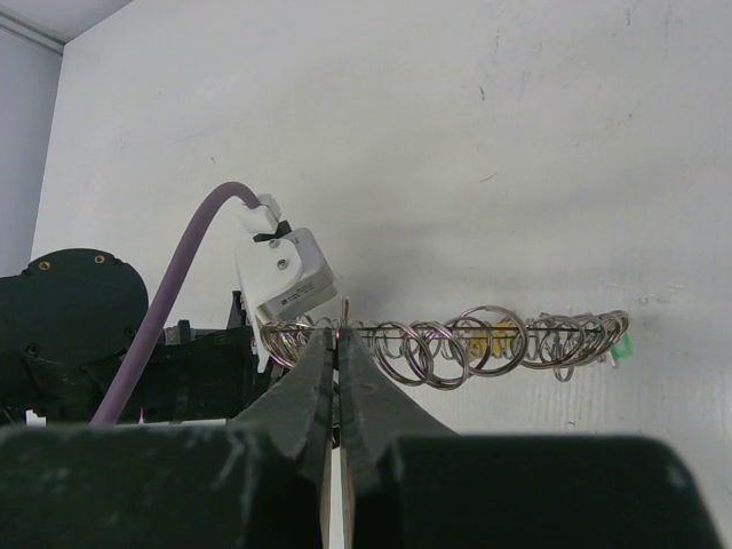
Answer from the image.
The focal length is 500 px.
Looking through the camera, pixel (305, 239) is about 0.26 meters away.
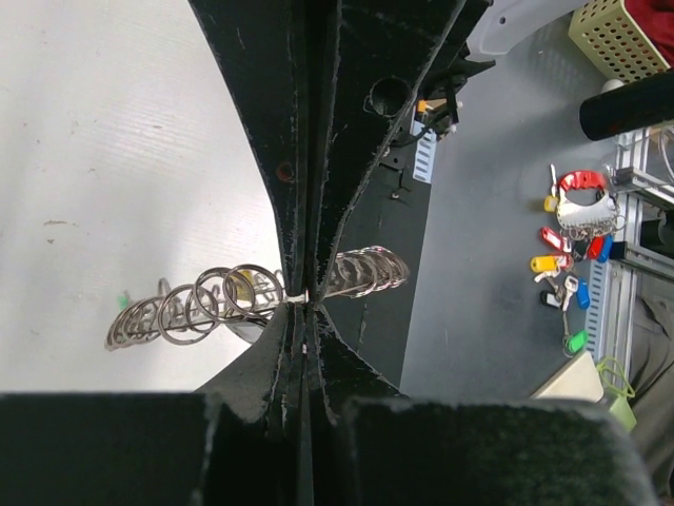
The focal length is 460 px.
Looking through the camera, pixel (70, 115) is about 0.39 meters away.
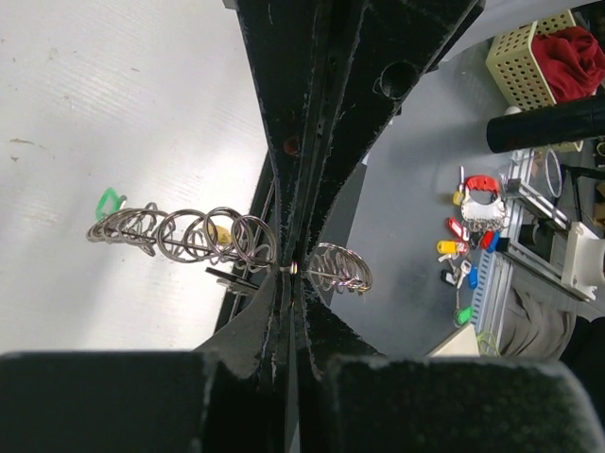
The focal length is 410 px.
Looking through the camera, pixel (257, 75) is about 0.10 meters away.
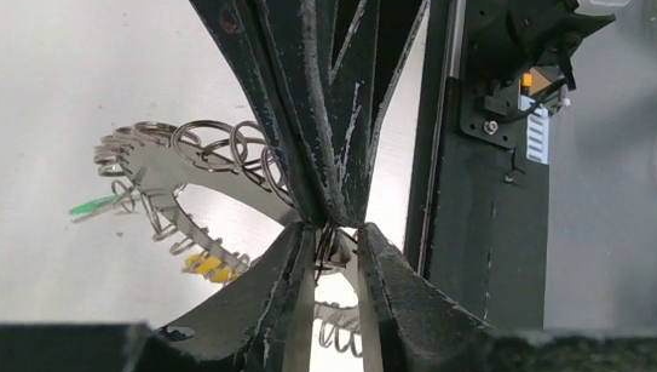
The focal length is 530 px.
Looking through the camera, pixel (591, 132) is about 0.59 meters away.
